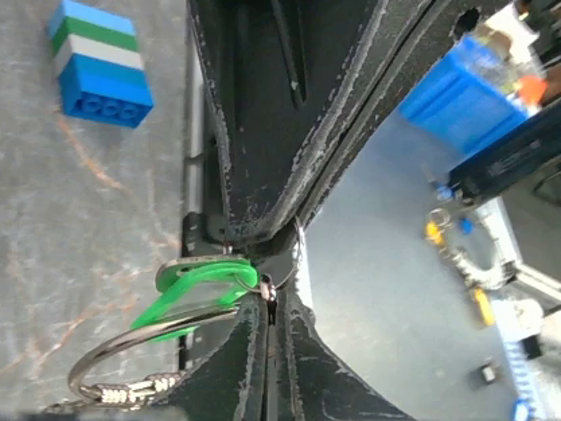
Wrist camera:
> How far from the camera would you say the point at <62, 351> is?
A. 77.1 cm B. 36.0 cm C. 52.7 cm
B
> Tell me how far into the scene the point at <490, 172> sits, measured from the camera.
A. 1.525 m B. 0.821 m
B
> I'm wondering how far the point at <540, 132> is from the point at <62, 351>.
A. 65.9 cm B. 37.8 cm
A
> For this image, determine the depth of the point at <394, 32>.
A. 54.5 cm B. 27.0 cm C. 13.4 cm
C
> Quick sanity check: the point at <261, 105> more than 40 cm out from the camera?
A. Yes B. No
B
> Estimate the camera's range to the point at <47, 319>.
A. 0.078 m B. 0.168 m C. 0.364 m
C
